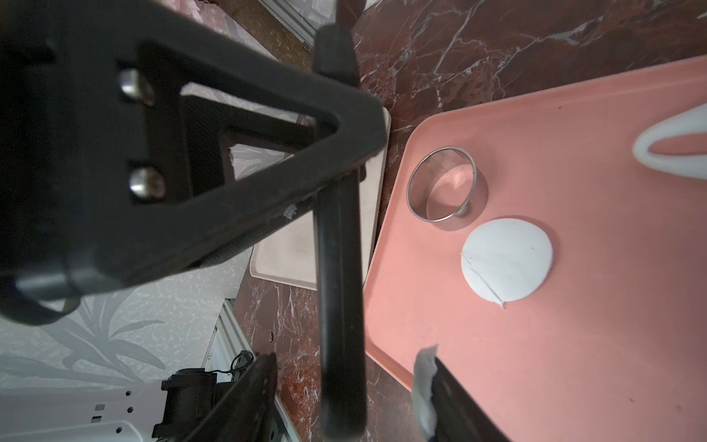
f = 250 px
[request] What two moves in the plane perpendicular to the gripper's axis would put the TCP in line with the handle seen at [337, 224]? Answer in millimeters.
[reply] In the gripper's own frame, pointing the fingers straight at the handle seen at [337, 224] calls for a shift of 3 millimeters to the left and 53 millimeters up.
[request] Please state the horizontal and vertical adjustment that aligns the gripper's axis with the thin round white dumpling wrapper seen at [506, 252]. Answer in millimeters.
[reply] Go 131 millimeters to the right and 24 millimeters down.
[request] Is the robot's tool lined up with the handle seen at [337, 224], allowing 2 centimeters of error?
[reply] No.
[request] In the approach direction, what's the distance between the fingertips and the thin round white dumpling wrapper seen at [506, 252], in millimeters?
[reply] Roughly 111 millimeters ahead of the tips.
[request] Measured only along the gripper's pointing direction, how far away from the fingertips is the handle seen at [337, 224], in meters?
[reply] About 0.005 meters.
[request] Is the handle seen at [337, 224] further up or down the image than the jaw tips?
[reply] The handle seen at [337, 224] is further up in the image.
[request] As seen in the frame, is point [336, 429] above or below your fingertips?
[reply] Point [336, 429] appears below the fingertips in the frame.
